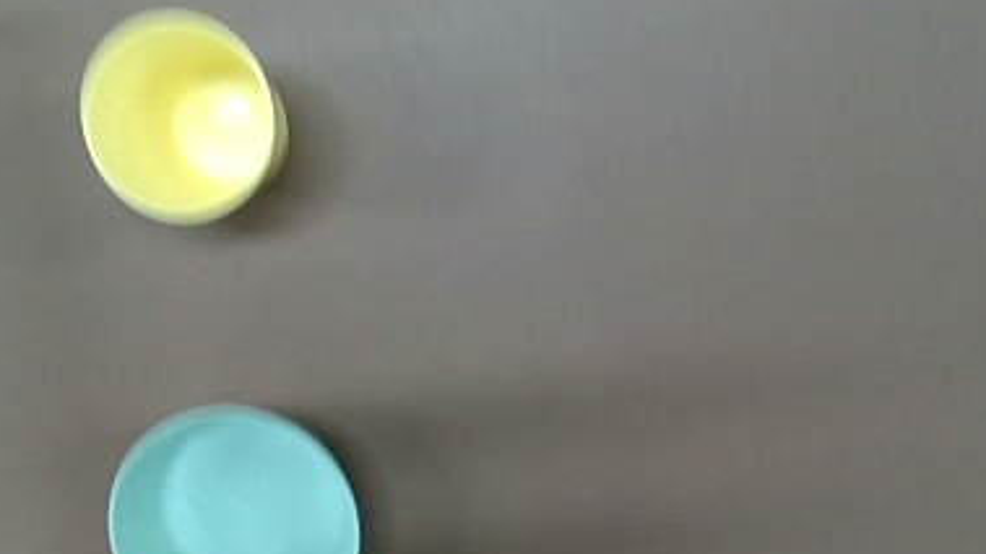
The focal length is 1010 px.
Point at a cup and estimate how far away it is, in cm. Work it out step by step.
Location: (180, 105)
Edges: (97, 162), (262, 68)
Size in the image = sqrt((262 - 97)^2 + (162 - 68)^2) = 190 px
True size ≈ 8.6 cm
Distance = focal length * true size / size in the image = 1010 * 8.6 / 190 = 45.7 cm
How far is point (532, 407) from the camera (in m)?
0.504
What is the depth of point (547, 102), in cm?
46.5
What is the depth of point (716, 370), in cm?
49.5
